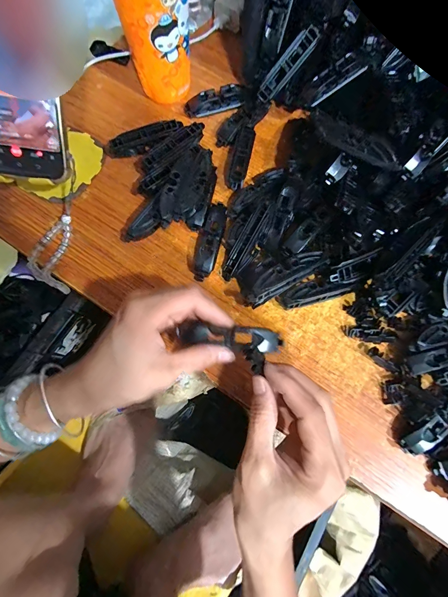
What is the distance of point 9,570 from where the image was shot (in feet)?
0.585

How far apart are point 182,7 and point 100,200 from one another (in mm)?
193

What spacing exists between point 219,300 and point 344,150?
0.180m

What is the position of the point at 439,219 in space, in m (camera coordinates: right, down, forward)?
(0.192, -0.070, 0.267)

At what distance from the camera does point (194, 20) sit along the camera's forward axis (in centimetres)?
38.4

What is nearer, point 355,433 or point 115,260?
point 355,433

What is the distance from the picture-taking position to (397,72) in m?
0.297

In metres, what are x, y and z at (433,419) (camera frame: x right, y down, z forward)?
(0.171, 0.099, 0.245)

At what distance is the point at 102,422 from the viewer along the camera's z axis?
16.94 inches

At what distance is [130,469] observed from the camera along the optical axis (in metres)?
0.413

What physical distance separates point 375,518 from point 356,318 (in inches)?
20.33

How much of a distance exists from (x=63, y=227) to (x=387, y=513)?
2.957ft

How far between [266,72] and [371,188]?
0.174 meters

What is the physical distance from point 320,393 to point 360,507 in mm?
528

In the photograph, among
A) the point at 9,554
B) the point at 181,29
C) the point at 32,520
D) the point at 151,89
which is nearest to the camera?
the point at 9,554

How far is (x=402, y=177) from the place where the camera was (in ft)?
0.885

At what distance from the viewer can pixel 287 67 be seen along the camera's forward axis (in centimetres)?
31.7

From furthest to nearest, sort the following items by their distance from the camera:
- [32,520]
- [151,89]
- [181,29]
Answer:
1. [151,89]
2. [181,29]
3. [32,520]

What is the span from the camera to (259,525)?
0.607 ft

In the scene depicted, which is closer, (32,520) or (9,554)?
(9,554)

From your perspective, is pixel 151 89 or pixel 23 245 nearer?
pixel 23 245

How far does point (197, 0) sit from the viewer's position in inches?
14.41

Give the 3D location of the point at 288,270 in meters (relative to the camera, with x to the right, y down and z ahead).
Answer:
(0.057, -0.025, 0.264)
